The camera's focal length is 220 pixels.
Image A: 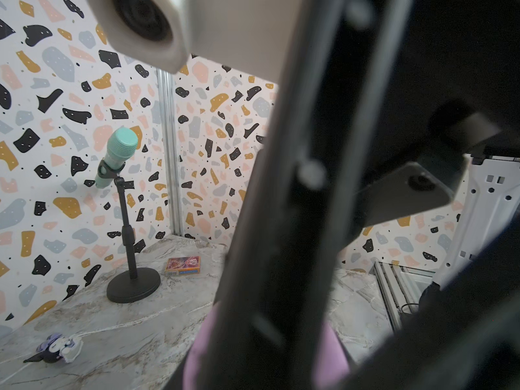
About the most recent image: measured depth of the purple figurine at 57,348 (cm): 35
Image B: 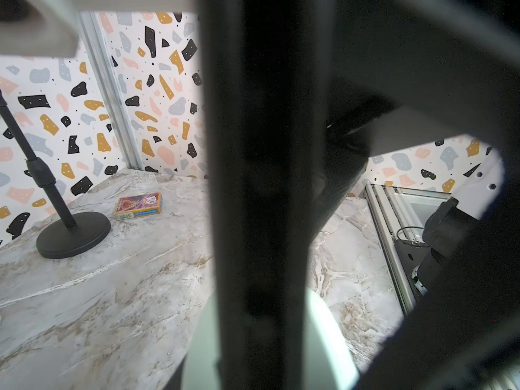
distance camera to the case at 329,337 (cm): 7
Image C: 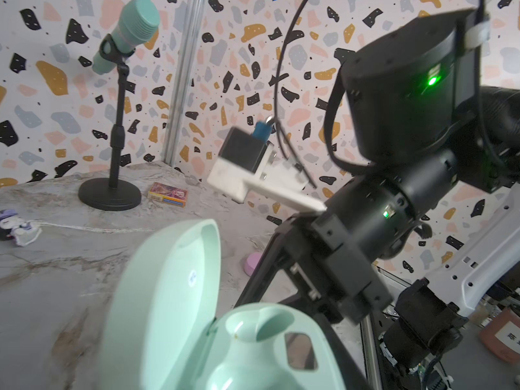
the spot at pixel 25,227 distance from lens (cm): 32
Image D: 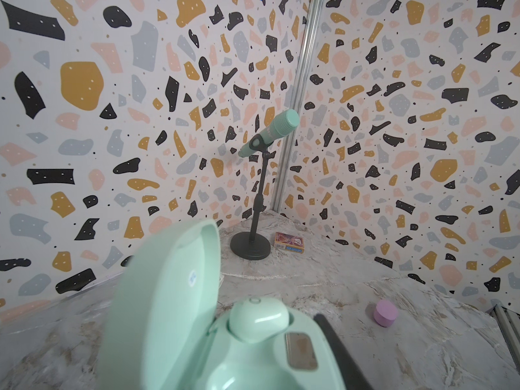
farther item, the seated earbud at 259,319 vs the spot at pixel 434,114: spot at pixel 434,114
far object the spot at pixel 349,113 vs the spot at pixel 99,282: spot at pixel 349,113
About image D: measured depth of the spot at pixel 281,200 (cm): 93
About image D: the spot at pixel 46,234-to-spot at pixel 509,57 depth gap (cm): 16
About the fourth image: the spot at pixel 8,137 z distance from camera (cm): 29
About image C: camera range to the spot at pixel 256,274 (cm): 17
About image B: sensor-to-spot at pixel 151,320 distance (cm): 30
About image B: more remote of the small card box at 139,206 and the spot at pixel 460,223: small card box at 139,206
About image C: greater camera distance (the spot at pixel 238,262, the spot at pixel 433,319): spot at pixel 238,262
